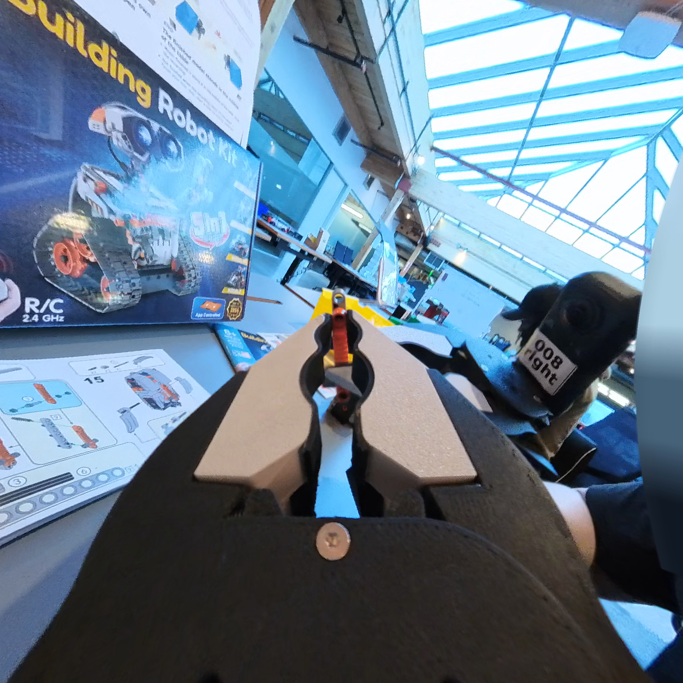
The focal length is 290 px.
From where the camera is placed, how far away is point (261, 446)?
71 millimetres

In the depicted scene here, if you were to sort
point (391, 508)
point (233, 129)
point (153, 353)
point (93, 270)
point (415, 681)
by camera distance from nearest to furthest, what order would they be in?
point (415, 681), point (391, 508), point (93, 270), point (153, 353), point (233, 129)

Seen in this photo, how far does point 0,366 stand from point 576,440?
5.042 feet

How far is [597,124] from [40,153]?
6.82m

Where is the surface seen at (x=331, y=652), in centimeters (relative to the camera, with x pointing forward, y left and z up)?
(3.9, 0.1, -4.2)

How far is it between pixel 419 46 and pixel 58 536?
18.574 ft

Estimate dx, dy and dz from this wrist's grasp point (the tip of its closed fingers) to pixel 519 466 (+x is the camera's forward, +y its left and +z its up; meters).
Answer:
(-0.087, -0.042, -0.043)

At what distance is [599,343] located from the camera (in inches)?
6.52

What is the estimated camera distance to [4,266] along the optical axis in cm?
18.6

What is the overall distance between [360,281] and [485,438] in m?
4.96

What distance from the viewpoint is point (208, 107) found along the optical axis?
38.1 centimetres

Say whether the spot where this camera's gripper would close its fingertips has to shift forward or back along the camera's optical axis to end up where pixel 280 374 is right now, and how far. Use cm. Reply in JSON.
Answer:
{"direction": "back", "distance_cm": 5.9}

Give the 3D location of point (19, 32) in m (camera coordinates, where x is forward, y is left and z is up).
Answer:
(0.172, 0.193, 0.185)

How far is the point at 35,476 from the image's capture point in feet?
0.48

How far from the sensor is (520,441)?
1026 mm

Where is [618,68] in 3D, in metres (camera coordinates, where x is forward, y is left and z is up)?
(3.538, -3.424, 3.375)

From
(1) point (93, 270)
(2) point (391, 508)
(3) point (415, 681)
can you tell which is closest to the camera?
(3) point (415, 681)

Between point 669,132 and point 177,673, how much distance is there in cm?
698.6

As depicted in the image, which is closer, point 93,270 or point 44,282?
point 44,282

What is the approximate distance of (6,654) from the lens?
10.5 cm

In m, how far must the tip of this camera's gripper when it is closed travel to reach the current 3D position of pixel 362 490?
0.19

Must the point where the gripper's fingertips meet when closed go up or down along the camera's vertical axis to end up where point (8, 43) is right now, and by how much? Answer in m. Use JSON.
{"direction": "up", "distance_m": 0.161}

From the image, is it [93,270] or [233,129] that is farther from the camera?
[233,129]

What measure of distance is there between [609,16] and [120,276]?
3.02 m

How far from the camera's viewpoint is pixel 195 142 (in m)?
0.29

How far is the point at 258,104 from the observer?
443.4 centimetres

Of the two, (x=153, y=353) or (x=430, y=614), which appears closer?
(x=430, y=614)
